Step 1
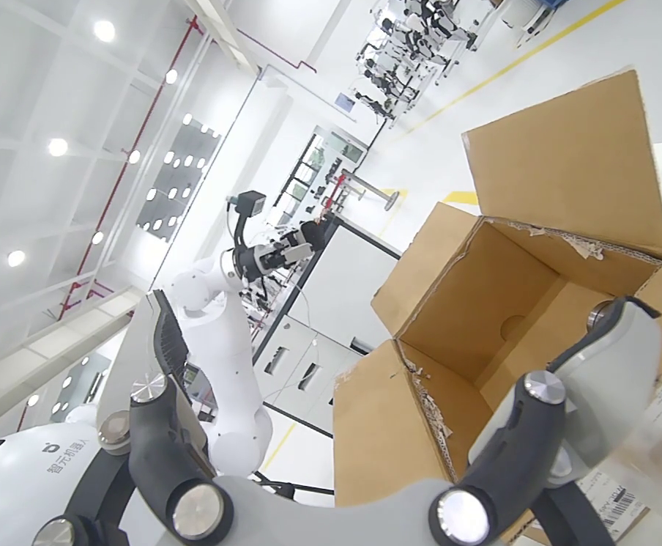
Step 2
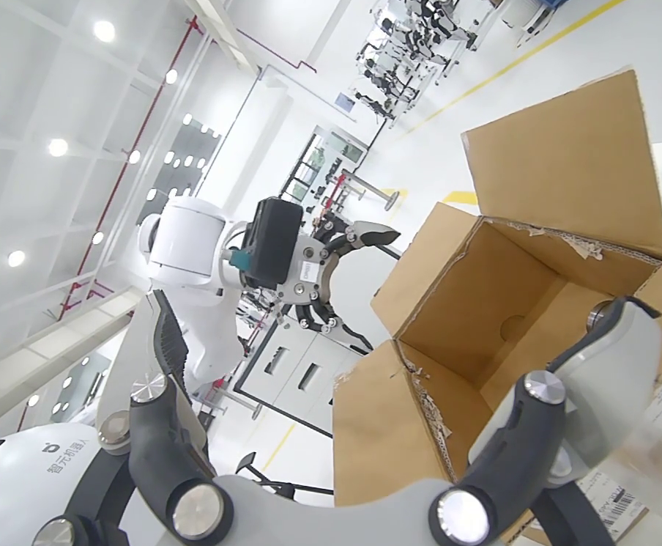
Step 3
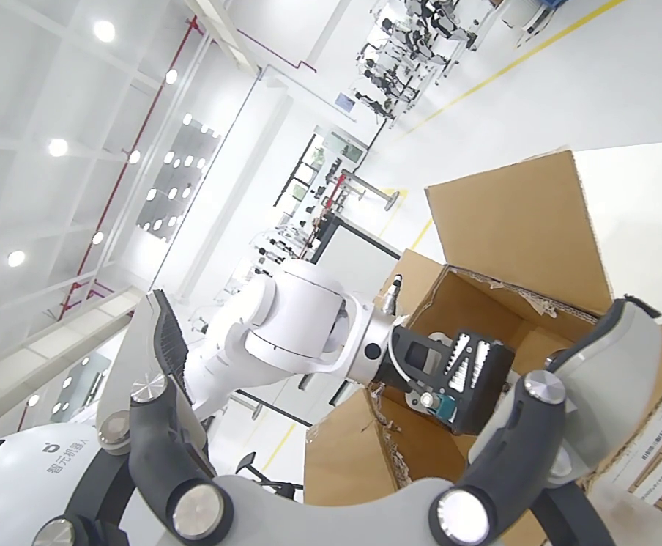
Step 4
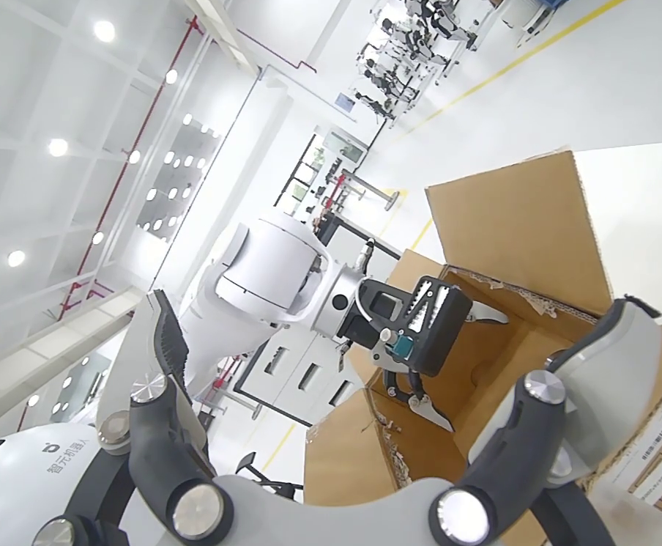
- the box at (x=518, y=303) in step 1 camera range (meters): 0.53
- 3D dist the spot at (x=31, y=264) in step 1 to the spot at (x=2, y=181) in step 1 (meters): 1.12
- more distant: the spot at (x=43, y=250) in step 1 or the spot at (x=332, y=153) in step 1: spot at (x=332, y=153) in step 1
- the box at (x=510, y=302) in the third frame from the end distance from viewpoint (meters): 0.53
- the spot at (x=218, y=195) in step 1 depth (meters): 5.02
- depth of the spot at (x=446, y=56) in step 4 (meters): 4.08
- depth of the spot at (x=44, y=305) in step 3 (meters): 4.31
